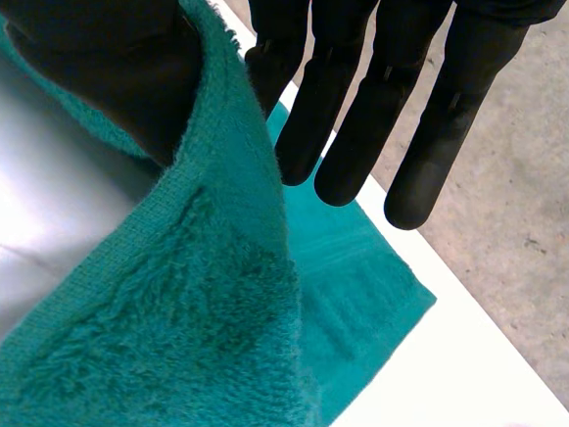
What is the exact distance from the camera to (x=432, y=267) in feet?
1.62

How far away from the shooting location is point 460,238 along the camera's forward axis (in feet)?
1.79

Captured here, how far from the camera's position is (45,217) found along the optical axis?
15.8 centimetres

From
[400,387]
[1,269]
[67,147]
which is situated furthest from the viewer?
[400,387]

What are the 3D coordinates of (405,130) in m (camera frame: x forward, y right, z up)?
(0.564, 0.178, 0.121)

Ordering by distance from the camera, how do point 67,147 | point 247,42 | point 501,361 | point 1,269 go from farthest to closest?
point 247,42 → point 501,361 → point 67,147 → point 1,269

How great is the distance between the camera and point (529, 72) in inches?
18.99

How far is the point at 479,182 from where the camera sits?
0.53m

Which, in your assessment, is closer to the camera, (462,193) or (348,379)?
(348,379)

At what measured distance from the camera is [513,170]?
504mm

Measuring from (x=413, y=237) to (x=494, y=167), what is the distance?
141 millimetres

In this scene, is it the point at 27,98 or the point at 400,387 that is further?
the point at 400,387

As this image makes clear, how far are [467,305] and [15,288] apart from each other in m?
0.50

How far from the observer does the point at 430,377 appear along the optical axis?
291mm

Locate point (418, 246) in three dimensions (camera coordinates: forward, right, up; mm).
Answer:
(516, 180, -44)

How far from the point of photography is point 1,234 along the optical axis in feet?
0.46

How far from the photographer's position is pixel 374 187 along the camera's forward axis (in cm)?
55.9

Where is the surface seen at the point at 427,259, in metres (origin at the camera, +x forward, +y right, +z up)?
(0.503, 0.187, -0.060)

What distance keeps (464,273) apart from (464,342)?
0.18 metres

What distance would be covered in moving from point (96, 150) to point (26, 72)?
0.183 ft

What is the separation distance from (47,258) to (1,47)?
0.13 metres

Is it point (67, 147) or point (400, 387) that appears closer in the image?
point (67, 147)

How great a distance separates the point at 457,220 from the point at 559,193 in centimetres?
12.5
